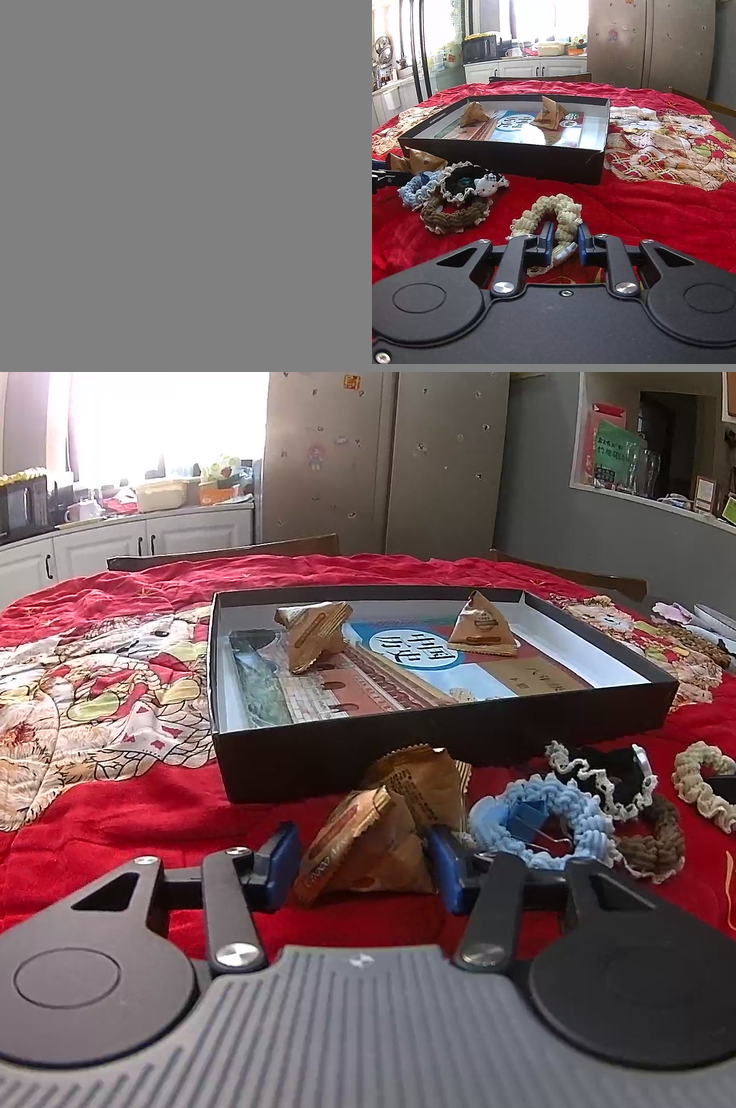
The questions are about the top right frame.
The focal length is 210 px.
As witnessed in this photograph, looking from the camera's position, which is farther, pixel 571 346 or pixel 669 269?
pixel 669 269

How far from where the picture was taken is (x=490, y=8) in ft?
5.701

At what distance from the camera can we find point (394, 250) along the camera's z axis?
14.7 cm

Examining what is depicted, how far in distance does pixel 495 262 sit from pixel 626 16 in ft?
5.019

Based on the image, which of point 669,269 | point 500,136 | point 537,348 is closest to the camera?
point 537,348

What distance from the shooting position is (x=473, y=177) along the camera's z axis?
212 millimetres

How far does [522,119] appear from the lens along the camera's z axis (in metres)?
0.373

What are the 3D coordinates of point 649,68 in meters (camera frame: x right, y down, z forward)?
(0.644, -0.775, 1.163)

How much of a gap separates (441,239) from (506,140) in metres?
0.183

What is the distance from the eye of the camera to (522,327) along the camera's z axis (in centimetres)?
4.2

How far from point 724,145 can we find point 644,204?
0.862ft

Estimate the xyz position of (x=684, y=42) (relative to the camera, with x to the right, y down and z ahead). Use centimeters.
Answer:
(86.8, -94.3, 95.9)

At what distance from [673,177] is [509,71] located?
2.000 metres

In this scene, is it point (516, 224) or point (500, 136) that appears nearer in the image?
point (516, 224)

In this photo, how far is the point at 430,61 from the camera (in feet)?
5.147

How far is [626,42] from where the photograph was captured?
1.108 m

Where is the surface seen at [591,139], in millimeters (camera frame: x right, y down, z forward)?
(54, -60, 293)

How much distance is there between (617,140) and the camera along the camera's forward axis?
0.304 meters

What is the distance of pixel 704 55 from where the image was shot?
37.63 inches

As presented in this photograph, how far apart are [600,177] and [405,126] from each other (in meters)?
0.507

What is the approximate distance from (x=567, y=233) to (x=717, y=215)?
0.552 ft

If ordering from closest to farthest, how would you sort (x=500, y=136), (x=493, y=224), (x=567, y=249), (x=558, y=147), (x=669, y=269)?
1. (x=669, y=269)
2. (x=567, y=249)
3. (x=493, y=224)
4. (x=558, y=147)
5. (x=500, y=136)

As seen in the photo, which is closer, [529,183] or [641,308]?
[641,308]
